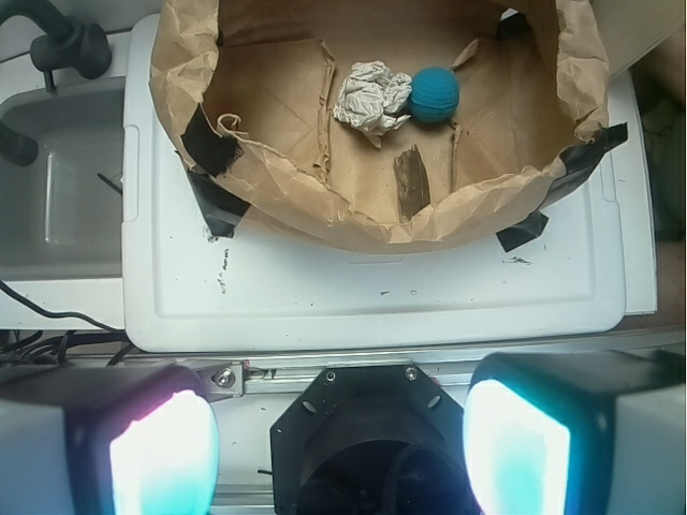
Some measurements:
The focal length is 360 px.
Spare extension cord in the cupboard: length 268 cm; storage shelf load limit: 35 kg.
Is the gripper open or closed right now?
The gripper looks open, with a wide gap between its two glowing fingertips.

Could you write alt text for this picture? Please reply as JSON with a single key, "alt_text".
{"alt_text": "A robot gripper with two glowing fingertips faces an open brown paper bag holding a blue ball, crumpled paper and a piece of wood, on a white plastic surface."}

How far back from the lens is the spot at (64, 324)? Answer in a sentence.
I'd say 291 millimeters.

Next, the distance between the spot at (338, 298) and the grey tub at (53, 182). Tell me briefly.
Looks like 318 millimeters.

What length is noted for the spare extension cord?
268 cm

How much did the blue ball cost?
I can't tell what the ball cost from a photo.

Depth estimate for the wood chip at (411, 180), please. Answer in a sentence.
It's 267 millimeters away.

